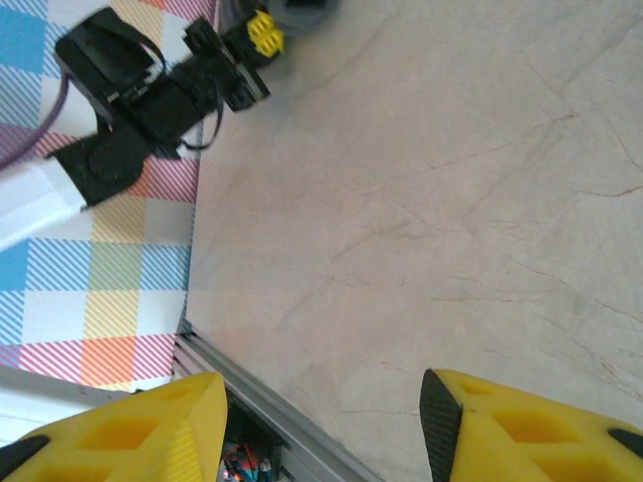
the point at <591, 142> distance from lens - 21 centimetres.
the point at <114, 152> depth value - 36 centimetres.
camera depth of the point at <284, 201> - 47 centimetres.
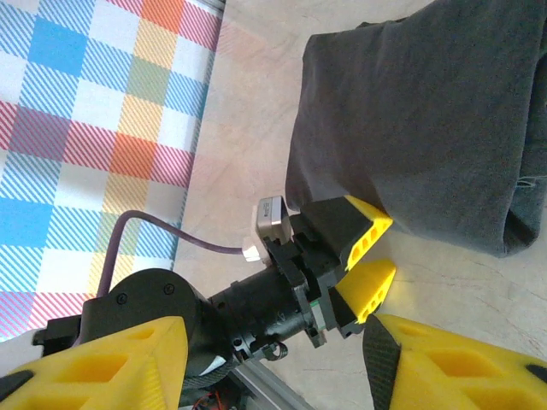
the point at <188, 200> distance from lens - 75 centimetres.
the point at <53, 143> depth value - 65 centimetres.
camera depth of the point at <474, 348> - 7 centimetres.
